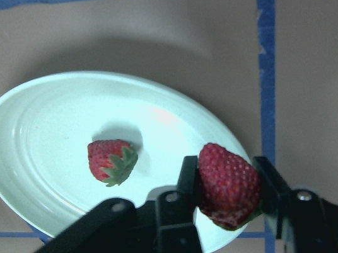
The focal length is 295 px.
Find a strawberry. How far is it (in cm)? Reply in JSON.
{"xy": [230, 181], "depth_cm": 12.5}
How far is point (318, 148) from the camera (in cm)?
21.1
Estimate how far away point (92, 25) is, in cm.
16.9
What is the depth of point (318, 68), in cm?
17.5
